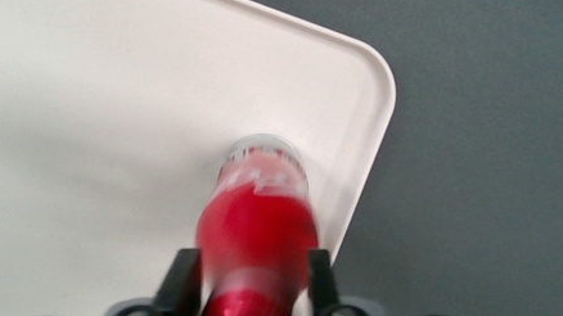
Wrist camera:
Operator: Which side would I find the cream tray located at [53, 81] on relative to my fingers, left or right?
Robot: left
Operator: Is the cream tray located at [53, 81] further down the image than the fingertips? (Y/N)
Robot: N
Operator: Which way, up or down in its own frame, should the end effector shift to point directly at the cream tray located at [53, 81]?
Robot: up
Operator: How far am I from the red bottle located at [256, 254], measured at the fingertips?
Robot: approx. 1.0 cm
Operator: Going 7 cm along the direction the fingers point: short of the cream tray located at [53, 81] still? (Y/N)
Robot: Y
